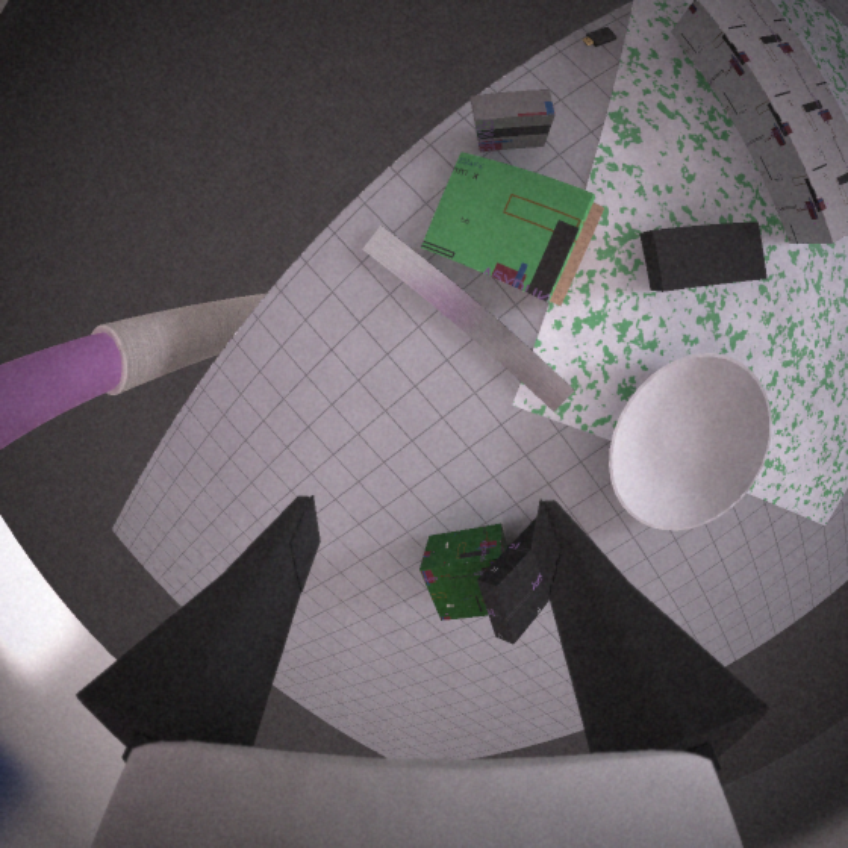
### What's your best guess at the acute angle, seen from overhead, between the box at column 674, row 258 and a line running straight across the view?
About 15°.

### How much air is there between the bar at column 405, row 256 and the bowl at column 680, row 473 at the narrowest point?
About 4.4 cm.

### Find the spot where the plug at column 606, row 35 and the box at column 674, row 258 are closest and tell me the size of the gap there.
About 17.4 cm.

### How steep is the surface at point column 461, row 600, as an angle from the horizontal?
About 0°.

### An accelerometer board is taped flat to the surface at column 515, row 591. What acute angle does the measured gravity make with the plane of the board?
About 35°.

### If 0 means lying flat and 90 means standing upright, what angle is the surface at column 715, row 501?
About 49°.

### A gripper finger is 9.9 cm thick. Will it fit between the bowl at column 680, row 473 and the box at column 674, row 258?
No.

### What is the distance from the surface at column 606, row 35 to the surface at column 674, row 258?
About 20.8 cm.

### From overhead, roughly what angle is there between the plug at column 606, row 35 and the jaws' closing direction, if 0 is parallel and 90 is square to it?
About 33°.

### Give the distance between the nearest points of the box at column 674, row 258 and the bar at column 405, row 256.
About 10.7 cm.

